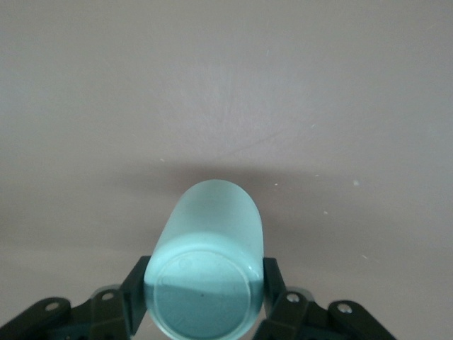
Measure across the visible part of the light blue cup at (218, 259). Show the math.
Real size ≈ 5.2 cm
Opposite edges: (150, 259), (262, 259)
Apparent size = 262 − 150 = 112 px
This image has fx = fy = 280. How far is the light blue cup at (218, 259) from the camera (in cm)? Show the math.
Depth = focal length × real size ÷ apparent size = 280 × 5.2 ÷ 112 = 13.0 cm
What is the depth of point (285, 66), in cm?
26.3
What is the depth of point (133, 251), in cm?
28.9
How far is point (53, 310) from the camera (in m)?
0.102
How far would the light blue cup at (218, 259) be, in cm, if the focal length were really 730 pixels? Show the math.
Depth = focal length × real size ÷ apparent size = 730 × 5.2 ÷ 112 = 33.9 cm
